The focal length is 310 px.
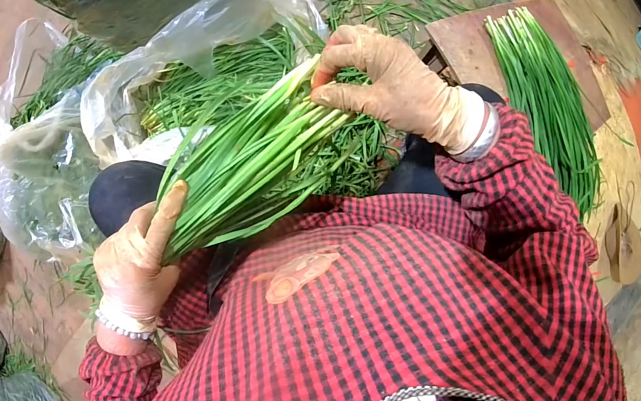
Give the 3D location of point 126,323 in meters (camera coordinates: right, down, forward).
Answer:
(-0.194, 0.126, 0.257)

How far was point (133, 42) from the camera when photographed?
2.121 ft

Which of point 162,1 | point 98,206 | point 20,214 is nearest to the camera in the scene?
point 98,206

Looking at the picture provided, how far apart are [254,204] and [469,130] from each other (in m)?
0.21

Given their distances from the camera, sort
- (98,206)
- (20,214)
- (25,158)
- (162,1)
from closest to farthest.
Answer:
1. (98,206)
2. (20,214)
3. (25,158)
4. (162,1)

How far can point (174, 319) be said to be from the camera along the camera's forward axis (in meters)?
0.38

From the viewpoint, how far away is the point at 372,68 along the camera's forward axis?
0.24 metres

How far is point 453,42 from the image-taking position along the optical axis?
0.48 m

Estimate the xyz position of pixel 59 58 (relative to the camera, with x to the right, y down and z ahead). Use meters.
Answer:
(-0.823, -0.508, 0.689)

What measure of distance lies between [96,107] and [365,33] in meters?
0.58

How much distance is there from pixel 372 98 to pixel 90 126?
59.5 centimetres

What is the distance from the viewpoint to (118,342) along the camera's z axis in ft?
0.82

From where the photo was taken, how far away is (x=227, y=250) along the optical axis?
389 millimetres

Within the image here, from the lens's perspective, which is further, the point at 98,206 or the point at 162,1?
the point at 162,1

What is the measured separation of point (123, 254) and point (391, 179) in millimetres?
389

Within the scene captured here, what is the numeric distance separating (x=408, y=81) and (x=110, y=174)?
40.2 cm

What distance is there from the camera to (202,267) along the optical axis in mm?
395

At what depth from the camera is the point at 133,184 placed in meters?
0.38

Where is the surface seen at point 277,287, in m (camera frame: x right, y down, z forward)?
(-0.036, 0.076, 0.266)

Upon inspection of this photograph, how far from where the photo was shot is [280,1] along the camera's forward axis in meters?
0.64

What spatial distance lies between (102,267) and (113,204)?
0.14 meters
